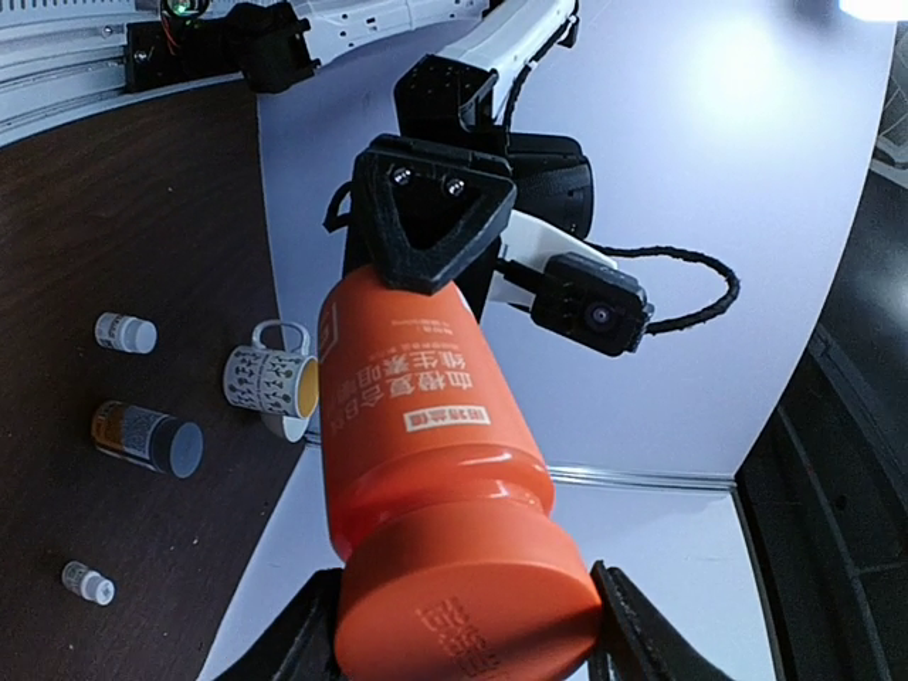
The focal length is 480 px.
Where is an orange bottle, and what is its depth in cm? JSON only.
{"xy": [468, 588], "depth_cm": 6.9}
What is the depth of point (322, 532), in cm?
81.7
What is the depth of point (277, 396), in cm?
59.2
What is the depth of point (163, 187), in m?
0.428
